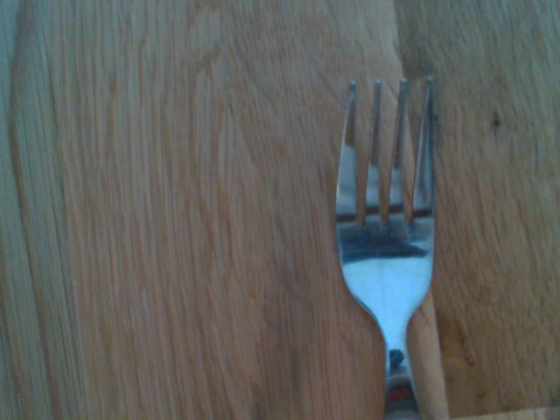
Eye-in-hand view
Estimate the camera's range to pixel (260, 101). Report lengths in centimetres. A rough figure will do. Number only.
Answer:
16
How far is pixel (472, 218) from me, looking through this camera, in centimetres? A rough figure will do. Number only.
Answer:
15
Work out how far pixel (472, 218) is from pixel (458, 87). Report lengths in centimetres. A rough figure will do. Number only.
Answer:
4
